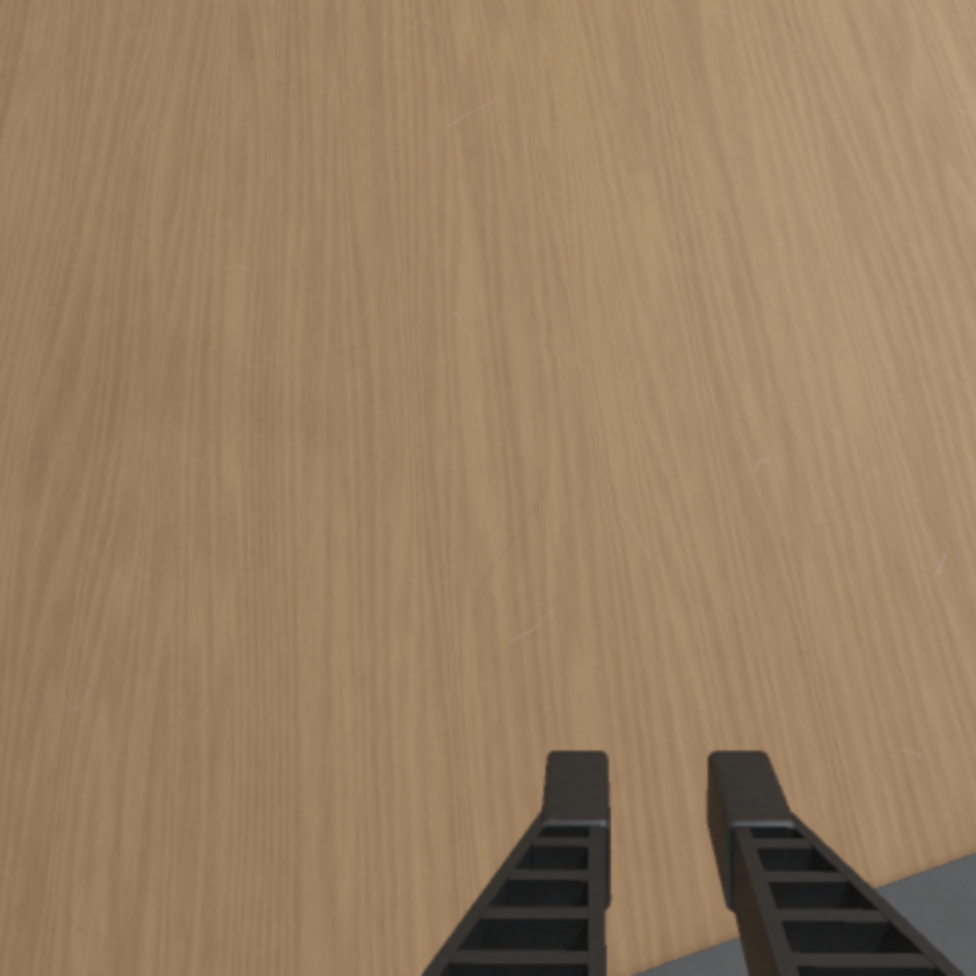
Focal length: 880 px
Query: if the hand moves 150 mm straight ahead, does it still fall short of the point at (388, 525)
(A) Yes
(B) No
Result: (A) Yes
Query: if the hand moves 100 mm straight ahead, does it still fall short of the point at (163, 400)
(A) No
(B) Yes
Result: (B) Yes
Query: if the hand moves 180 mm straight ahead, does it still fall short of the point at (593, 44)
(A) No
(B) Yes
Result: (B) Yes
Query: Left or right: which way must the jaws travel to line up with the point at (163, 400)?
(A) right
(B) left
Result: (B) left
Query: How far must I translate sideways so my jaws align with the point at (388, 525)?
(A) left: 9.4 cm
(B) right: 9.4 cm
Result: (A) left: 9.4 cm
